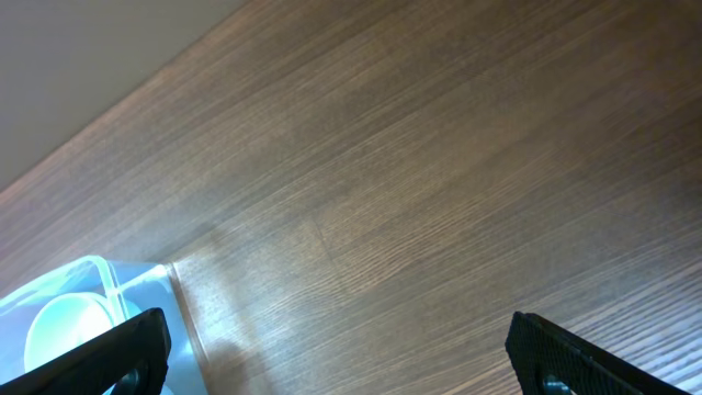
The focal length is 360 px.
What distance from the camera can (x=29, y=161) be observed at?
0.497 meters

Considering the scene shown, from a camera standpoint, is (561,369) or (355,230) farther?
(355,230)

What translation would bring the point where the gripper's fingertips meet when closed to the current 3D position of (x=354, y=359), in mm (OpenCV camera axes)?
(7, 132, 268)

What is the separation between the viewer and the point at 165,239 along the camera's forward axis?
1.431ft

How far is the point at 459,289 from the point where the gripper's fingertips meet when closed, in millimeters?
284

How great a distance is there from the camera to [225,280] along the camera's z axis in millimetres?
409

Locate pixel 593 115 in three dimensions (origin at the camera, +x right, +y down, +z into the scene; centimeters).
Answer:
(24.1, -7.9, 34.5)

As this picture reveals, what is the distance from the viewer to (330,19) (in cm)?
42.9

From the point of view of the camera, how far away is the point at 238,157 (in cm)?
42.9

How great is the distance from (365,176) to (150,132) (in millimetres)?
295

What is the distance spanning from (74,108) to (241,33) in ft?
0.798

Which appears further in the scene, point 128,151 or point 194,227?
point 128,151

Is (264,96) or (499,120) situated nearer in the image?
(499,120)

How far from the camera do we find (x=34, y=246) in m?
0.482

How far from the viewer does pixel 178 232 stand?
433 mm

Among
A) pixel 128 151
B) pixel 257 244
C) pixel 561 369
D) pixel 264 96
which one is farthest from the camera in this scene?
pixel 128 151

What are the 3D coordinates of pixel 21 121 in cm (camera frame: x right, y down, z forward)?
(-40.7, -9.3, 44.0)

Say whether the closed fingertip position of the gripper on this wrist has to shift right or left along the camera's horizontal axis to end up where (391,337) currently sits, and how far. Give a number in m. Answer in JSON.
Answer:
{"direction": "right", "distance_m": 0.044}

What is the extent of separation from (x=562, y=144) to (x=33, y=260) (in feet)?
2.185

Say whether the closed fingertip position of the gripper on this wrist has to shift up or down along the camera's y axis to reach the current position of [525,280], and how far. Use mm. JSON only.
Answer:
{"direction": "down", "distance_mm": 45}

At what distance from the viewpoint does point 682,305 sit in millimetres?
305

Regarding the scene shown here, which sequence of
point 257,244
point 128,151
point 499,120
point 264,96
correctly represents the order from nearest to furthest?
point 499,120 < point 257,244 < point 264,96 < point 128,151

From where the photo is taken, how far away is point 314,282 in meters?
0.385

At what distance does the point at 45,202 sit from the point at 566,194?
0.648m

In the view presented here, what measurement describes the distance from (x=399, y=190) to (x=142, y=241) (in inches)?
12.82

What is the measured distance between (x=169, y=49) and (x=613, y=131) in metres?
0.521

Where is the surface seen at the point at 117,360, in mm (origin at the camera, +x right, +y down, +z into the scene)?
(-48, 34, 73)
